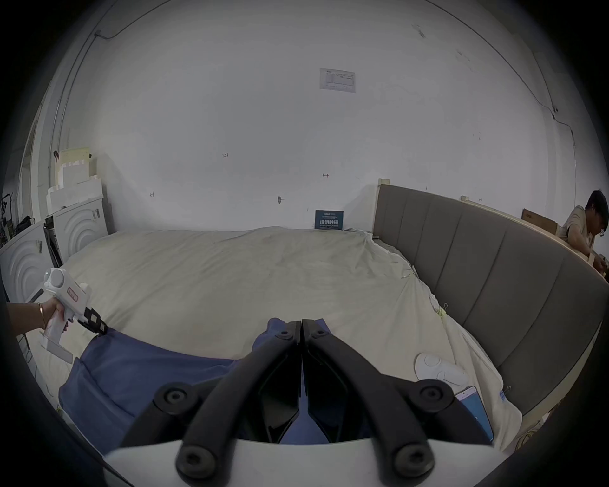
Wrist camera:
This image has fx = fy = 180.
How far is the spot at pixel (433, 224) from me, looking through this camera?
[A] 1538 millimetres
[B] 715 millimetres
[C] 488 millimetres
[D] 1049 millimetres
C
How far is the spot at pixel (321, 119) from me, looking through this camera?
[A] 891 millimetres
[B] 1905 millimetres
A
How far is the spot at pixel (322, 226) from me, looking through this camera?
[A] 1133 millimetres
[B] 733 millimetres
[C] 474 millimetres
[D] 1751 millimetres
A
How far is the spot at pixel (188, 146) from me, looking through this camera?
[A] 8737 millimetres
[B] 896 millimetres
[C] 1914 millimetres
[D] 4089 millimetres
B
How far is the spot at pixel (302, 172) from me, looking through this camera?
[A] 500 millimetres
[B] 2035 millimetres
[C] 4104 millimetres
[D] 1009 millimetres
D
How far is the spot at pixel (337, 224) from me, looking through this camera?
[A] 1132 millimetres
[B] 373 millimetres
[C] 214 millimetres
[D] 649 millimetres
A
